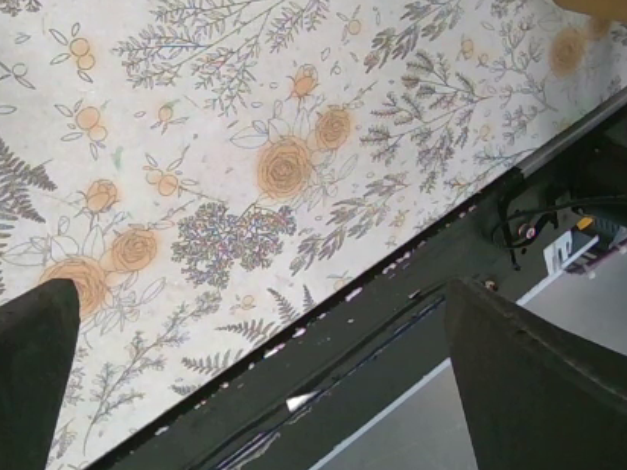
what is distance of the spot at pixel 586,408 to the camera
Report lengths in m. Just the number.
0.09
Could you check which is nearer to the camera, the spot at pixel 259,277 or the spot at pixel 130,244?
spot at pixel 130,244
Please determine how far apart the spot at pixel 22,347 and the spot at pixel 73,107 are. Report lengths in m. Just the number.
0.24
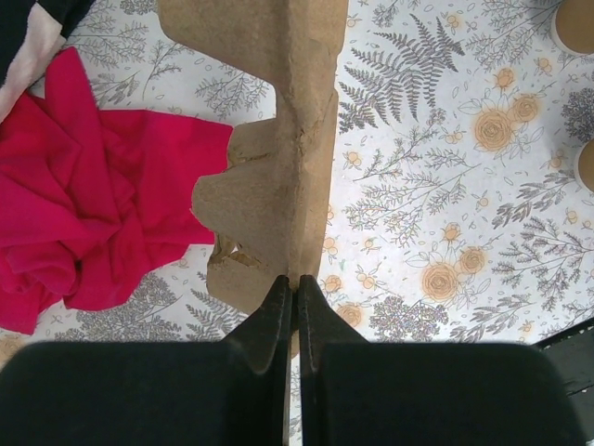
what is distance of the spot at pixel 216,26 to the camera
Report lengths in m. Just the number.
0.12
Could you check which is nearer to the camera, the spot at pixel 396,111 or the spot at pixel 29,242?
spot at pixel 29,242
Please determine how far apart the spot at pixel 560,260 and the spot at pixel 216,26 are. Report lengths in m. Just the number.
0.45
